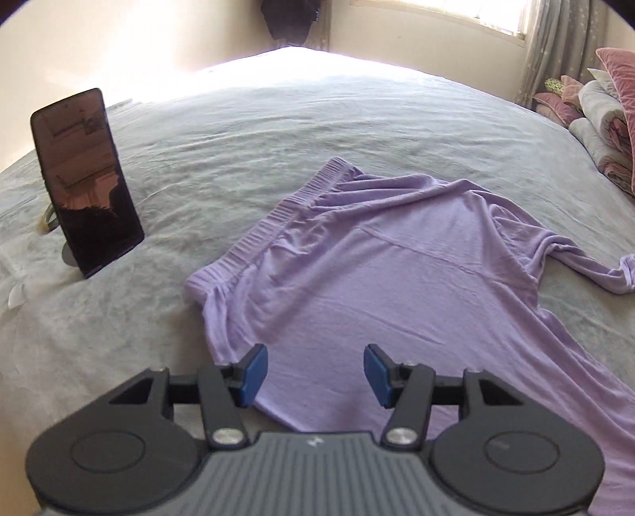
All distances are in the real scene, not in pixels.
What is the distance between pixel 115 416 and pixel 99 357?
0.142 metres

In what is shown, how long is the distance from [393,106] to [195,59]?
1.585 m

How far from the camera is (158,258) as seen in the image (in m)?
0.229

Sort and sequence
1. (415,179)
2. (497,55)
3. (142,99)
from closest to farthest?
(415,179) → (142,99) → (497,55)

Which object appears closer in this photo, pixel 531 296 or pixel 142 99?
pixel 531 296

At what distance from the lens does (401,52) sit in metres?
1.814

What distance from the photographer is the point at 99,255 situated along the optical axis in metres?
0.222

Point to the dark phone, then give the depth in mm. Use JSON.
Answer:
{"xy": [85, 183], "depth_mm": 196}

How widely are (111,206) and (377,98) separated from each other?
632 millimetres

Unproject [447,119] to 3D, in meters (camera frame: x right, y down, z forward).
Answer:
(0.305, -0.370, 0.563)

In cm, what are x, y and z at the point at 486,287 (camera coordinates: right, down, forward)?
(14.6, 0.6, 22.3)

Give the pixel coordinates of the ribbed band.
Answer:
(278,210)

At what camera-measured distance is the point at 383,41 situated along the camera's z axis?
180.5 cm

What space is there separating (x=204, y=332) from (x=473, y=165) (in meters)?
0.443

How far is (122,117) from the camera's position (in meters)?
0.513

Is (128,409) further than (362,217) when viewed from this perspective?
No

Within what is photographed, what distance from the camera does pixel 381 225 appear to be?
0.263 m

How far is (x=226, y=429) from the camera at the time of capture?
0.061 m

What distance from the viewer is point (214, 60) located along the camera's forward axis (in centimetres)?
150.7
